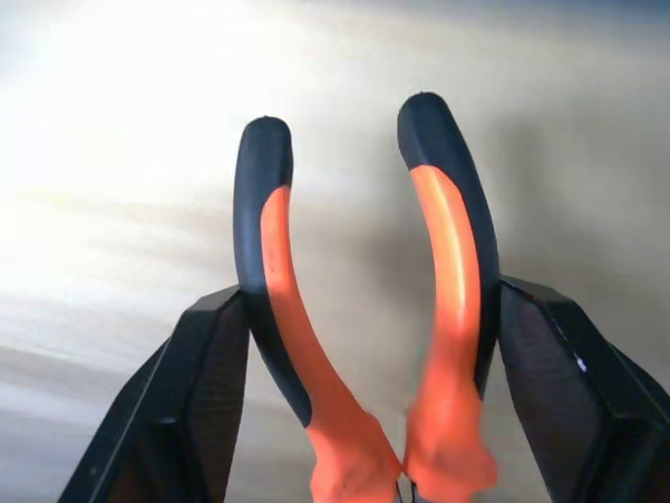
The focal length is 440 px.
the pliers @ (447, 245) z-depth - 3.6 inches
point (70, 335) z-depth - 6.3 inches
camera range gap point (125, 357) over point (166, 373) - 3.6 inches
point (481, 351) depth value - 3.6 inches
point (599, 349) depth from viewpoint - 2.7 inches
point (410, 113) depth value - 3.7 inches
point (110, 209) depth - 6.6 inches
